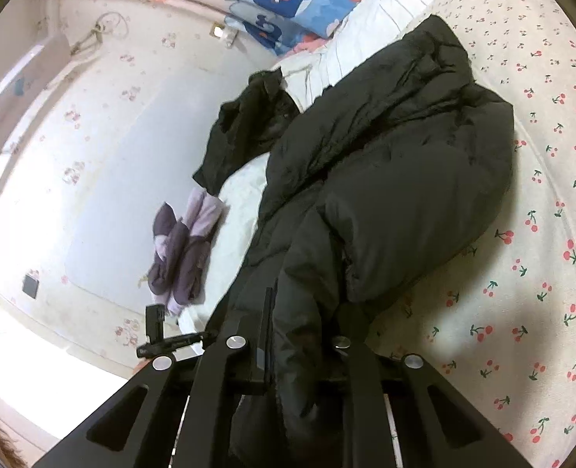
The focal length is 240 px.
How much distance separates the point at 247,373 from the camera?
68 mm

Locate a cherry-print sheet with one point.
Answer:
(518, 293)

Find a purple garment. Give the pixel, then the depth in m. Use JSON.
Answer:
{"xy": [179, 249], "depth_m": 0.647}

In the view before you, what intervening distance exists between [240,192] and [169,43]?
1.141m

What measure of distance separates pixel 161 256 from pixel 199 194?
8.75 inches

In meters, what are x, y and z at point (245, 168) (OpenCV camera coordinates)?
(-0.156, -0.242, 0.857)

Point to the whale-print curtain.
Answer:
[284, 4]

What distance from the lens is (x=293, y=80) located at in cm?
79.8

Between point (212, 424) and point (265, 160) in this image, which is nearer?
point (212, 424)

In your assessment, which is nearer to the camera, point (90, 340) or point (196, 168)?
point (90, 340)

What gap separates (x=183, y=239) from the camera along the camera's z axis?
0.655m

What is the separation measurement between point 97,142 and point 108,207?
357 millimetres

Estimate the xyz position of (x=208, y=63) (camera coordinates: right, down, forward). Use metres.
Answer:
(-0.468, -1.015, 1.107)

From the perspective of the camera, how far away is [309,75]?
2.546 feet

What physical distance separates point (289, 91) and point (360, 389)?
0.947 meters

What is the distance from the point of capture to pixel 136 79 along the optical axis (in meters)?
0.950

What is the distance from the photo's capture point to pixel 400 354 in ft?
0.652

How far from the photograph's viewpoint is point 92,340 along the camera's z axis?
683 mm

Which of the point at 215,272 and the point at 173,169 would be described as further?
the point at 173,169

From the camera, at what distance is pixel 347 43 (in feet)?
1.940
